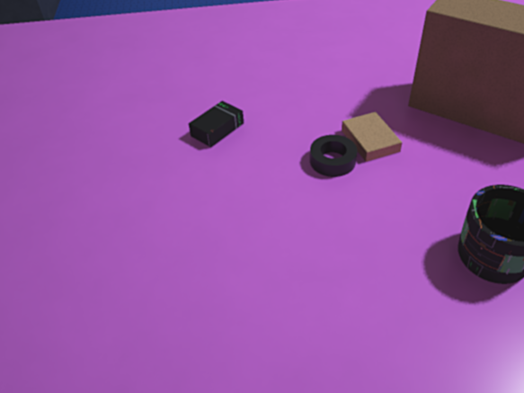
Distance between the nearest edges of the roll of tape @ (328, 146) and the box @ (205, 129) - 10.9 cm
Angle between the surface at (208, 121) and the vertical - 90 degrees
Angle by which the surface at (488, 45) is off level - 90 degrees
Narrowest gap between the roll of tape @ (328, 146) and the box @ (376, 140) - 0.8 cm
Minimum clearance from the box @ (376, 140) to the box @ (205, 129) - 13.1 cm
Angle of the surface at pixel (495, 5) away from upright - 90 degrees
